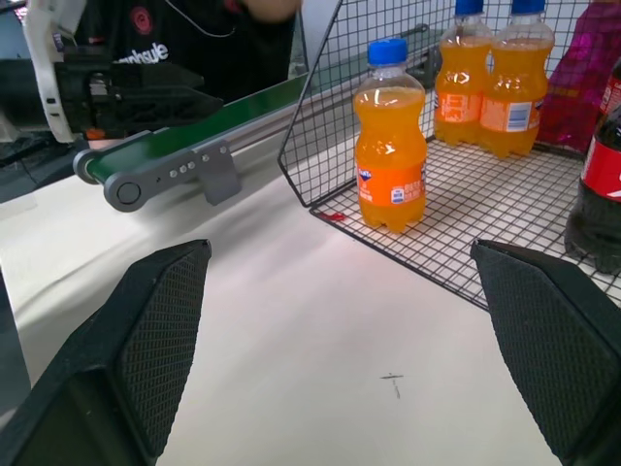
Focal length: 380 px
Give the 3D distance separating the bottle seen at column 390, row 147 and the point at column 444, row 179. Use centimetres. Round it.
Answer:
14 centimeters
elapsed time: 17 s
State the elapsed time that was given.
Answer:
17 s
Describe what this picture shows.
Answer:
A gripper's two dark fingers reach over a white table towards bottles of orange drink and a dark drink on a black wire rack, with a conveyor belt and a person in a black top behind.
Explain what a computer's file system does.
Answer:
It organises how files are stored, named and found on a storage device.
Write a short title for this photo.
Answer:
Gripper Facing Bottled Drinks
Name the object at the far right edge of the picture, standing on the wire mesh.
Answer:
a dark bottle with a red label
